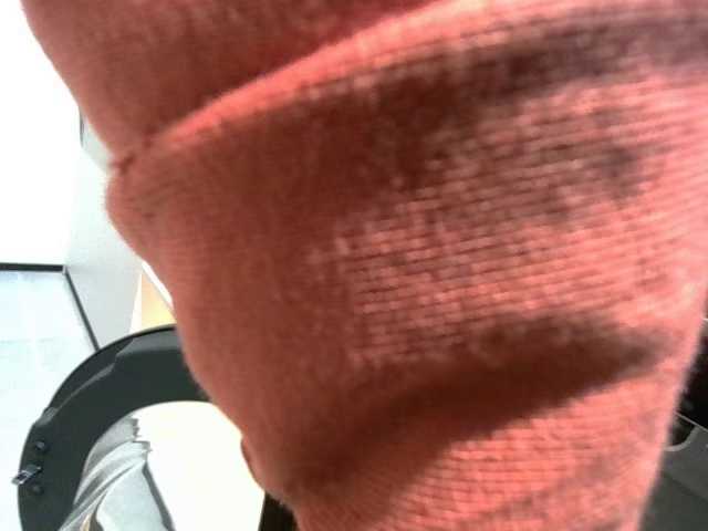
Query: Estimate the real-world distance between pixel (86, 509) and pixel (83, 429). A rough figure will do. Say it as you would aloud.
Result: Seven centimetres
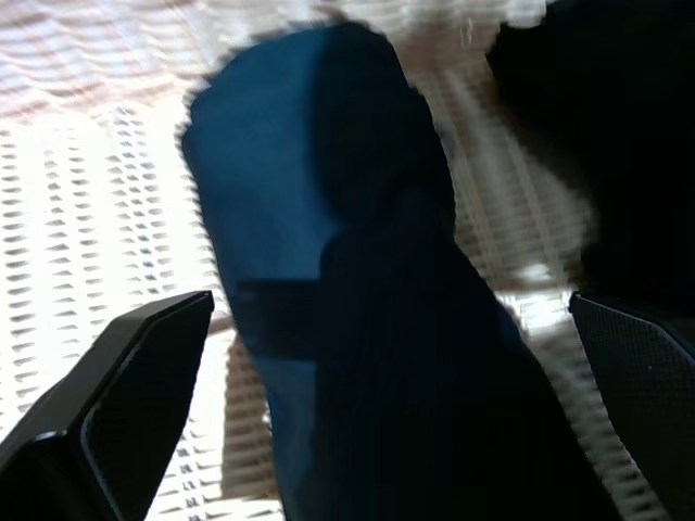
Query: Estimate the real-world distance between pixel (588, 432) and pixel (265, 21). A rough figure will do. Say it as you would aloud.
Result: Nineteen centimetres
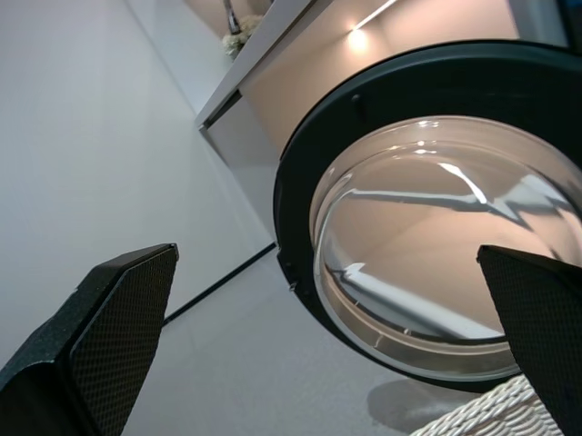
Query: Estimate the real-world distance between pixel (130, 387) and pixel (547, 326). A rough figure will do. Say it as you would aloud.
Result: Ten centimetres
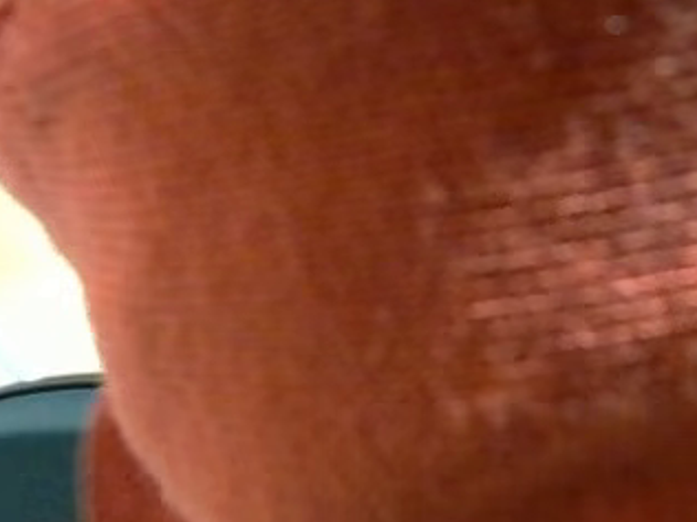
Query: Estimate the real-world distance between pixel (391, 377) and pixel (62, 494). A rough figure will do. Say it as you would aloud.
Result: Thirty-five centimetres
